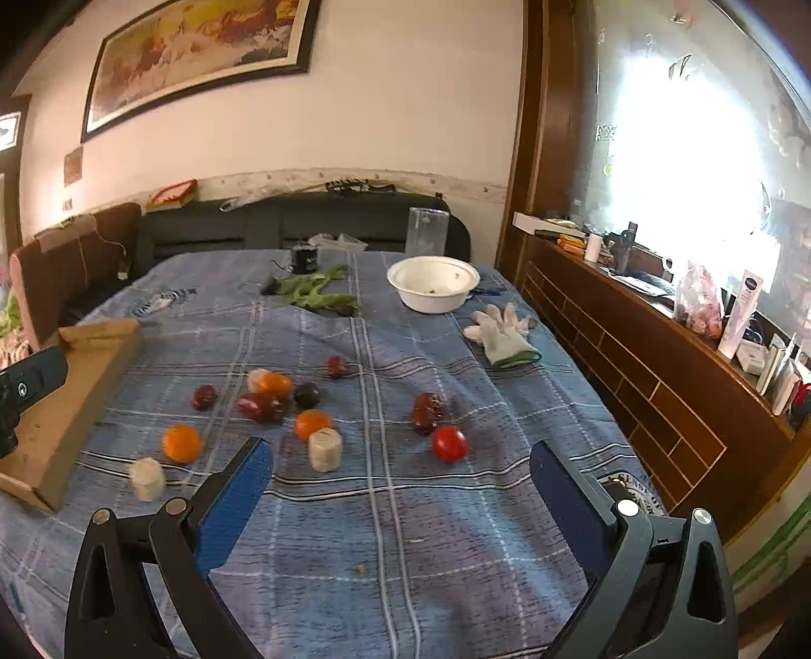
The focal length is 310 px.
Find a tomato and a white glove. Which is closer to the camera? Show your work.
Tomato: at (449, 444), depth ≈ 24.4 cm
White glove: at (502, 337), depth ≈ 39.9 cm
Comparison: 24.4 < 39.9
Answer: tomato
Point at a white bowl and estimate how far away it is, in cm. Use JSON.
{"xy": [432, 284], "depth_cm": 54.3}
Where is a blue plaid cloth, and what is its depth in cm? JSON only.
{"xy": [393, 554], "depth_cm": 17.3}
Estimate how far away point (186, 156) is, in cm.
123.2
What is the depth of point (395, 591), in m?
0.150
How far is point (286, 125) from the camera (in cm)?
124.4
